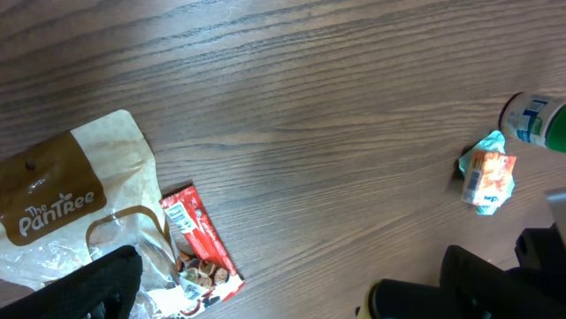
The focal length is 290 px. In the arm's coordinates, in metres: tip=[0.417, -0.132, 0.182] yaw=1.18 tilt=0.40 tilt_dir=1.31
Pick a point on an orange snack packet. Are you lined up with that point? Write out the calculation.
Orange snack packet: pixel (490, 169)
Going straight down, the gripper lands at: (201, 120)
Offset right in the image ≈ 0.364 m
Offset up in the image ≈ -0.092 m
Image right, in the arm's axes = (cos(yaw), sin(yaw)) = (cos(1.18), sin(1.18)) = (0.381, 0.925)
Image up, in the arm's axes = (-sin(yaw), cos(yaw)) = (-0.925, 0.381)
Move = offset right × image right + offset up × image up = 0.364 × (0.381, 0.925) + (-0.092) × (-0.925, 0.381) = (0.224, 0.302) m
New position = tip + move = (0.417, -0.132) + (0.224, 0.302) = (0.641, 0.170) m
Distance to move = √(0.224² + 0.302²) = 0.376 m
Lined up (within 0.02 m)? 0.376 ≥ 0.02, so no
